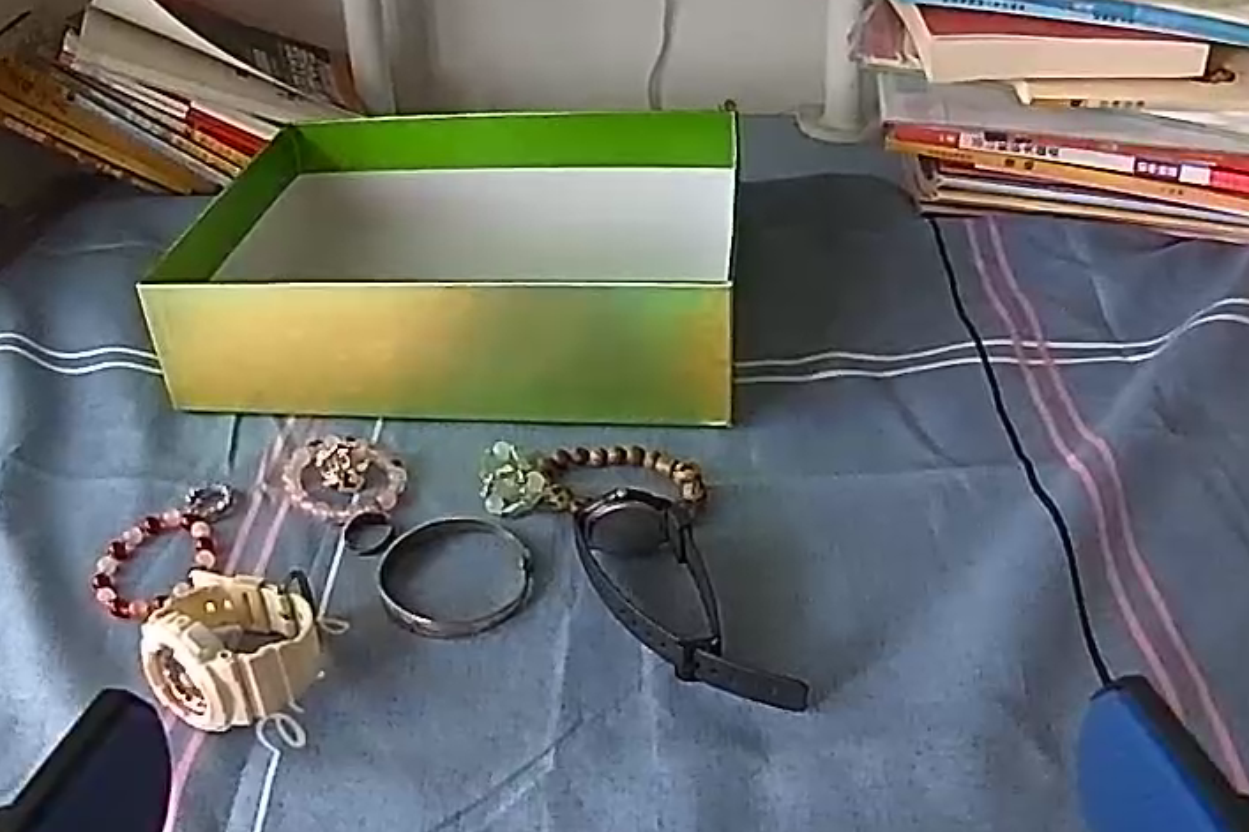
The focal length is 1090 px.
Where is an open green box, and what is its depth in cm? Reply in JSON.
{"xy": [451, 345], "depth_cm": 46.8}
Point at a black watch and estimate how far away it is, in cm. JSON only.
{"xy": [672, 580], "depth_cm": 40.5}
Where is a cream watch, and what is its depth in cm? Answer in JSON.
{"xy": [225, 645], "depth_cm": 34.7}
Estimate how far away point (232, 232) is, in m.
0.564
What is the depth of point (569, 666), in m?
0.373
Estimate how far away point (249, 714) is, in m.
0.338
